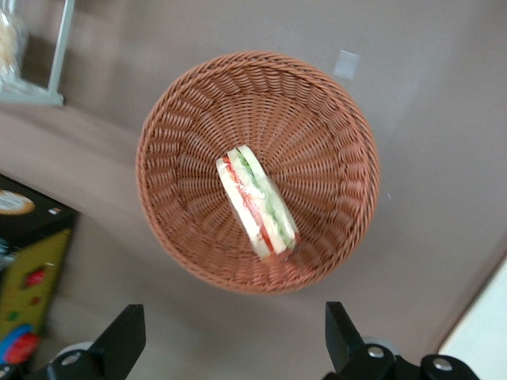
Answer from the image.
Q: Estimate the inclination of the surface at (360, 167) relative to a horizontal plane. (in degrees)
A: 67°
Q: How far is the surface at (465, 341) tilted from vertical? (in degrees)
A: 87°
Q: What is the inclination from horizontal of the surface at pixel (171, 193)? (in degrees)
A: 63°
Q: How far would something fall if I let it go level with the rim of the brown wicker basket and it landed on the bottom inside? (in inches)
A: 1.8 inches
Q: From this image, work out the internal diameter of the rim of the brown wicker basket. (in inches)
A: 10.8 inches
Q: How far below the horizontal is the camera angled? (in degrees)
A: 76°
